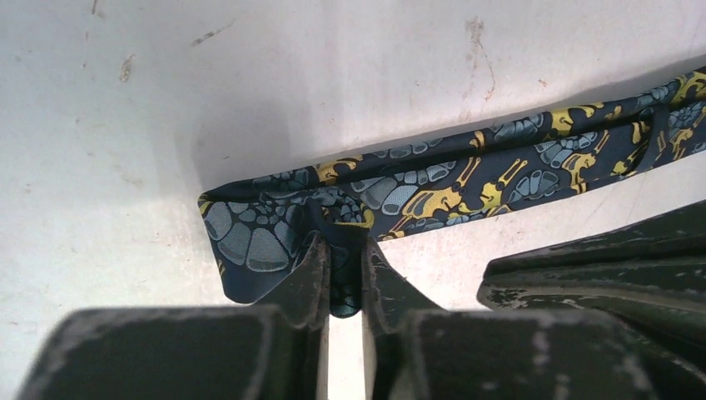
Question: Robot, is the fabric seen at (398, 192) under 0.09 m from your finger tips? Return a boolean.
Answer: True

